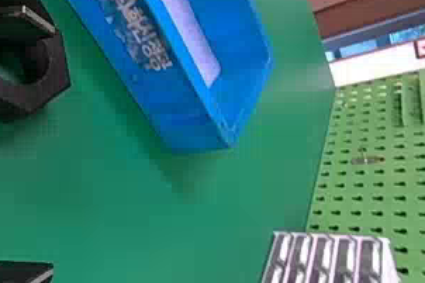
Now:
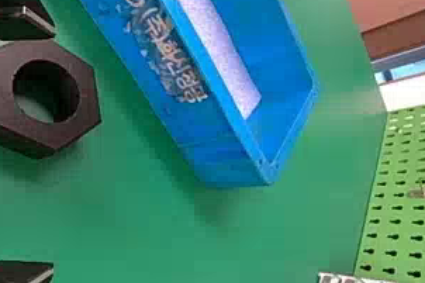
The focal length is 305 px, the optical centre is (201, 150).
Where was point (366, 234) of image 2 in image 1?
[315, 197]
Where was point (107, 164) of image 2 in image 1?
[76, 129]
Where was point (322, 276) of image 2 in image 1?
[277, 235]
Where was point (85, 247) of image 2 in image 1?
[59, 208]
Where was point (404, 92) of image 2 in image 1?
[350, 69]
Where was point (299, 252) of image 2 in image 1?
[256, 214]
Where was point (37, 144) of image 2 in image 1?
[10, 105]
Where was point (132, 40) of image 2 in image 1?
[97, 6]
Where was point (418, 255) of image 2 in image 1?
[358, 213]
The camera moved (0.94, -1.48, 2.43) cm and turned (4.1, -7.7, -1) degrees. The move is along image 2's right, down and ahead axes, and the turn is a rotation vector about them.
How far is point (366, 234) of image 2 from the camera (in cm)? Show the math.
In image 1: (315, 197)
Lens distortion: small
With the camera's turn undone = (315, 197) rotated by (-4.1, 7.7, 1) degrees = (366, 226)
Shift in y = 226 − 234 = -8 px, too small to triangulate
Depth by eye ≈ 80.5 cm
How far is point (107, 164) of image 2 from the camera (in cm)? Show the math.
In image 1: (76, 129)
Lens distortion: small
With the camera's turn undone = (76, 129) rotated by (-4.1, 7.7, 1) degrees = (122, 150)
Shift in x = 122 − 107 = 15 px
Pixels from centre = 122 − 201 = -79 px
Depth = (focal length × move right − pixels from centre × move ahead) ÷ shift = (305 × 0.94 − (-79) × 2.43) ÷ 15 = (286.7 − (-191.97)) ÷ 15 = 478.67 ÷ 15 = 31.9 cm
